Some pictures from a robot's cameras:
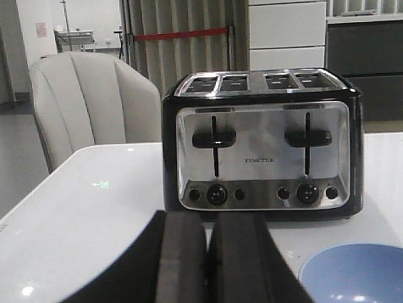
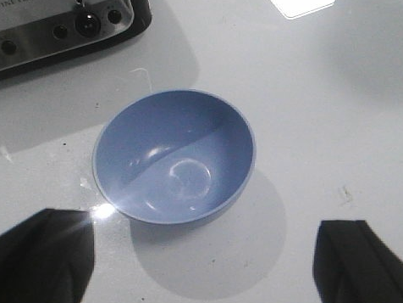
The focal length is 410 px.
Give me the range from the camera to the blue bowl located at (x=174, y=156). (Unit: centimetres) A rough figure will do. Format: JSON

{"result_cm": 40}

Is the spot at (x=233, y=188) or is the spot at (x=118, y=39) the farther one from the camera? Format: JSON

{"result": "spot at (x=118, y=39)"}

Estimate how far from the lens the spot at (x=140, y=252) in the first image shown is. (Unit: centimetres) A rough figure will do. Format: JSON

{"result_cm": 9}

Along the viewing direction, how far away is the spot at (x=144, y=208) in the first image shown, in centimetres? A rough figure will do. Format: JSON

{"result_cm": 62}

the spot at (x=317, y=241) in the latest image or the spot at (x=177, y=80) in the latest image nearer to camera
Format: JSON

{"result": "spot at (x=317, y=241) in the latest image"}

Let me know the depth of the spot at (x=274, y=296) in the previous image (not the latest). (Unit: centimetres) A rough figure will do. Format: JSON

{"result_cm": 8}

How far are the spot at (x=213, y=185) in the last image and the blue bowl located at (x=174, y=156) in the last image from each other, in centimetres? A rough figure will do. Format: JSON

{"result_cm": 5}

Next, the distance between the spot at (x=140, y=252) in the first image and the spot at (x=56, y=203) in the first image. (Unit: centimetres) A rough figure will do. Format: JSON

{"result_cm": 61}

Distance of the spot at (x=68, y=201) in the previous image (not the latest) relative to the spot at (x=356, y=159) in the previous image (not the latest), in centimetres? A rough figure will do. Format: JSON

{"result_cm": 44}

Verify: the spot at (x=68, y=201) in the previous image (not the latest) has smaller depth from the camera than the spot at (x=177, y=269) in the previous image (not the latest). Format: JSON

{"result": false}

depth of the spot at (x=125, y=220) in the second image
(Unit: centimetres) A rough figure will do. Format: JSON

{"result_cm": 37}

